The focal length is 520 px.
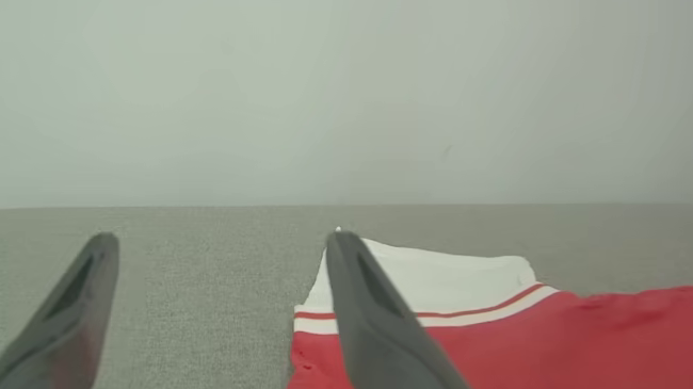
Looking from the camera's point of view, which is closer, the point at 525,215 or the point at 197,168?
the point at 525,215

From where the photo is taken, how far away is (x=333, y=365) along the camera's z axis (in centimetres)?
27.3

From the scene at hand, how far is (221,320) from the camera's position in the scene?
302 millimetres

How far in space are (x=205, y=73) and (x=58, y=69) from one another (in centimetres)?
16.5

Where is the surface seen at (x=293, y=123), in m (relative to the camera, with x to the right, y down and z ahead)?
(-0.062, -0.084, 0.622)

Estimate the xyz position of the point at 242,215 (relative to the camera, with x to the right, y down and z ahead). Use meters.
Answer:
(-0.087, 0.018, 0.437)

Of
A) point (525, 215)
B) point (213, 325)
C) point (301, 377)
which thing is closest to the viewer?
point (301, 377)

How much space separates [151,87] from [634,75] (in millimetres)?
565

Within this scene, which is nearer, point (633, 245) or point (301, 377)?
point (301, 377)

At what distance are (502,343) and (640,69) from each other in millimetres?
520

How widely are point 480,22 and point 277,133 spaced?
251 millimetres

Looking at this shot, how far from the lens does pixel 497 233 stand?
45.5 centimetres

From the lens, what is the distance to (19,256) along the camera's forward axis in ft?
1.14

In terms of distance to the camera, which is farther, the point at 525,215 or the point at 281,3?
the point at 281,3

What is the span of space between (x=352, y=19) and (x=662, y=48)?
368mm

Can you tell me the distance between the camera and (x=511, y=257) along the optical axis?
1.343 feet

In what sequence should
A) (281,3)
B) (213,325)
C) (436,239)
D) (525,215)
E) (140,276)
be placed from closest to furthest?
(213,325) → (140,276) → (436,239) → (525,215) → (281,3)

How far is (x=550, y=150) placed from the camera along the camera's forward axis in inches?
28.23

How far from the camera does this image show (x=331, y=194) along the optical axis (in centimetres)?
66.8

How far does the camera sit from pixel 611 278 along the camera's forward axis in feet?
1.32

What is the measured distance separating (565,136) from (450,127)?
147 millimetres

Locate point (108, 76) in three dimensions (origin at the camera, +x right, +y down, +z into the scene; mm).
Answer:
(-262, -136, 548)

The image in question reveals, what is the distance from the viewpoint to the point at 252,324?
302 millimetres
